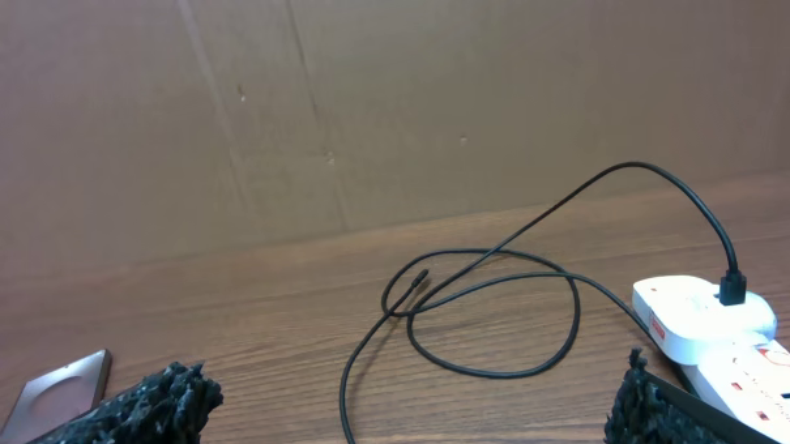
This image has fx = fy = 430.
Looking at the image, how far left or right of the fingertips is the black plug at (733, 282)?
A. left by 21.2 centimetres
B. right by 21.2 centimetres
B
Teleop check — nudging the hand 30 centimetres forward, would it still be short of the black plug at (733, 282)?
A. Yes
B. No
B
